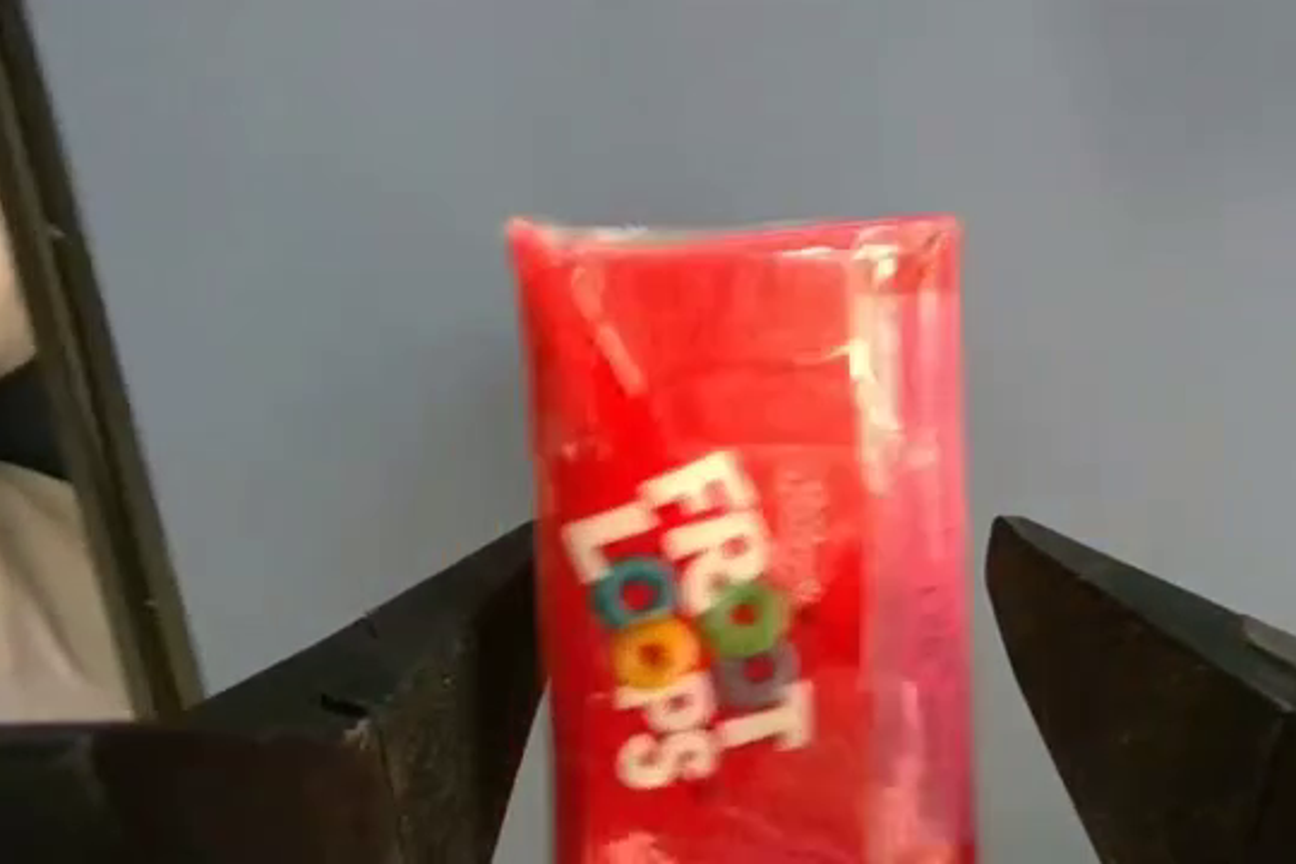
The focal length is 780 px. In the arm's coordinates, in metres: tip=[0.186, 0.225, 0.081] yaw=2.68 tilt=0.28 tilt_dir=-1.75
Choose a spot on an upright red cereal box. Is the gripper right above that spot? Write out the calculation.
Upright red cereal box: at (738, 529)
Going straight down, the gripper lands at: (793, 559)
Error right in the image ≈ -0.006 m
Error up in the image ≈ 0.013 m
Image right, in the arm's axes = (cos(yaw), sin(yaw)) = (cos(2.68), sin(2.68)) = (-0.895, 0.445)
Image up, in the arm's axes = (-sin(yaw), cos(yaw)) = (-0.445, -0.895)
Move = error right × image right + error up × image up = -0.006 × (-0.895, 0.445) + 0.013 × (-0.445, -0.895) = (0.000, -0.014) m
Target = tip + move = (0.186, 0.225) + (0.000, -0.014) = (0.186, 0.211) m
Length of the move = √(0.000² + (-0.014)²) = 0.014 m
Lined up (within 0.02 m)? 0.014 < 0.02, so yes
